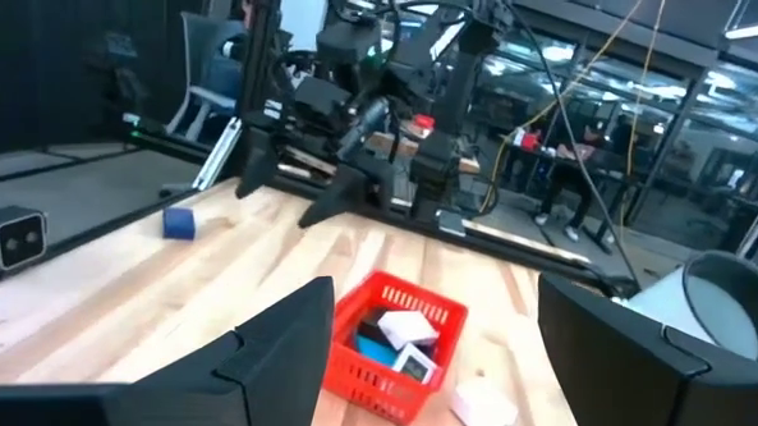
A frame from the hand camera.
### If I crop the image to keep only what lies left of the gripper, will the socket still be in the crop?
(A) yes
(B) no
(A) yes

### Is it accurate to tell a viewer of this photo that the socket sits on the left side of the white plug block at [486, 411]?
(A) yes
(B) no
(A) yes

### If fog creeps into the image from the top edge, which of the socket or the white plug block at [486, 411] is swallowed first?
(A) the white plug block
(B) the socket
(B) the socket

